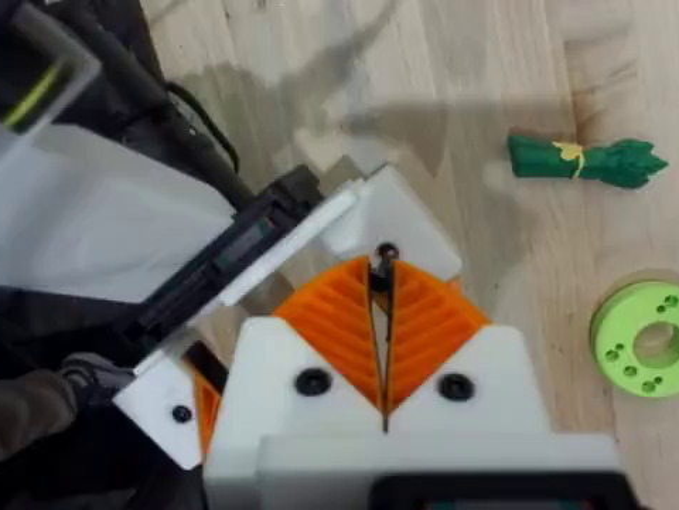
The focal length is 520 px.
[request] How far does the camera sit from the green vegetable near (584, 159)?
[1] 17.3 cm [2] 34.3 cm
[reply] 2
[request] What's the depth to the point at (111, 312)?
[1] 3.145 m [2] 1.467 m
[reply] 2
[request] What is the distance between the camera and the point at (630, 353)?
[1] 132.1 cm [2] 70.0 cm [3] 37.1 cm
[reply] 3
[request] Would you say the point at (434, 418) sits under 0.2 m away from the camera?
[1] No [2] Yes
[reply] 2
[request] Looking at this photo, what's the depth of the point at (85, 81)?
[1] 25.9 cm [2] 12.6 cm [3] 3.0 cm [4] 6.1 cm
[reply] 2
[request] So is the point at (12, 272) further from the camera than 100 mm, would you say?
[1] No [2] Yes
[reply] 2
